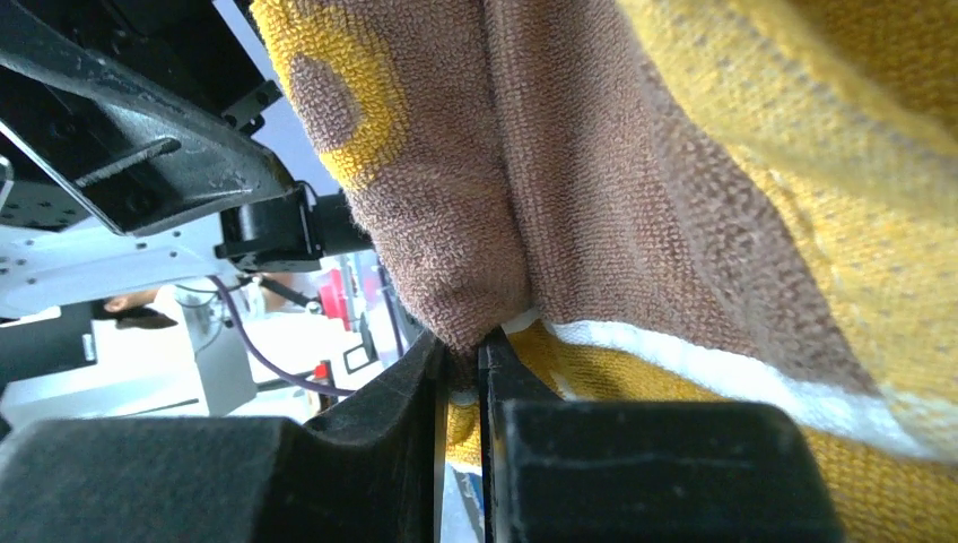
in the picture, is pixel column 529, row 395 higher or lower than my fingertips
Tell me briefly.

Pixel column 529, row 395 is lower in the picture.

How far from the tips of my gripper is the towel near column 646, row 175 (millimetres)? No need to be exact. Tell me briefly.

approx 69 millimeters

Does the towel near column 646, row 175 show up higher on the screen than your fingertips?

yes

